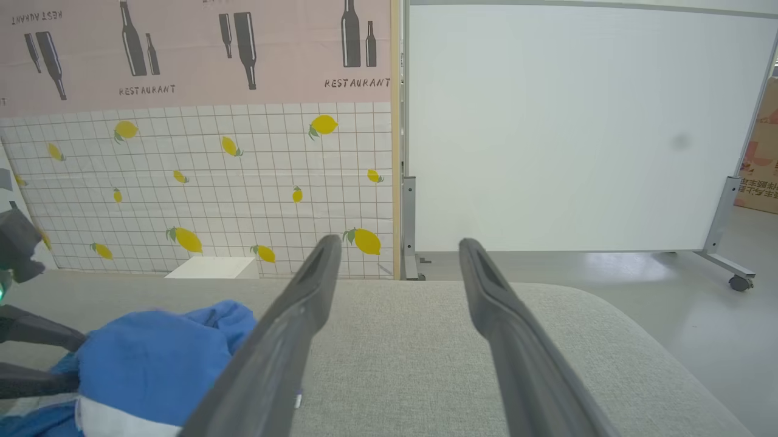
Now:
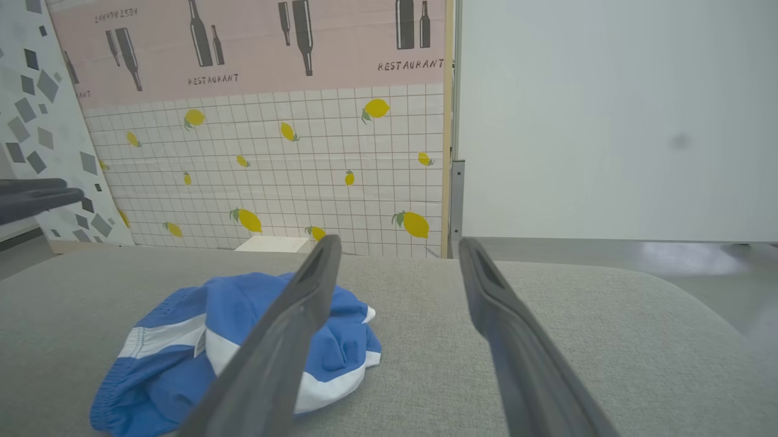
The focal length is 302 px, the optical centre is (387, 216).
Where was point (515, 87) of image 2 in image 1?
[461, 107]
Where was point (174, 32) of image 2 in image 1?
[103, 39]
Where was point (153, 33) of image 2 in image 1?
[80, 39]
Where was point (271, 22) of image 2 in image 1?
[211, 32]
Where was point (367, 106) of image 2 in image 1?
[314, 122]
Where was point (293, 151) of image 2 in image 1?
[236, 166]
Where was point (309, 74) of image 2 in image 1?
[252, 88]
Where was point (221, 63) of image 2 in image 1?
[156, 73]
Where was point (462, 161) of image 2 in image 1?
[412, 178]
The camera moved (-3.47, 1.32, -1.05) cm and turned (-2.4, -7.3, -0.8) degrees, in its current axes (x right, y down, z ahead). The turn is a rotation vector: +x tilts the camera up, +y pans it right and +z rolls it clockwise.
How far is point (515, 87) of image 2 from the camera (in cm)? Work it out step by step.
Same point in image 1: (461, 107)
Lens distortion: small
Corrected for the turn = (461, 107) rotated by (2.4, 7.3, 0.8) degrees = (507, 89)
Parallax in x = 507 - 515 = -8 px, too small to triangulate
Depth by eye ≈ 91.6 cm
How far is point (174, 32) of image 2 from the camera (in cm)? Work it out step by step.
Same point in image 1: (103, 39)
Lens distortion: too large to triangulate
Depth by eye ≈ 86.5 cm
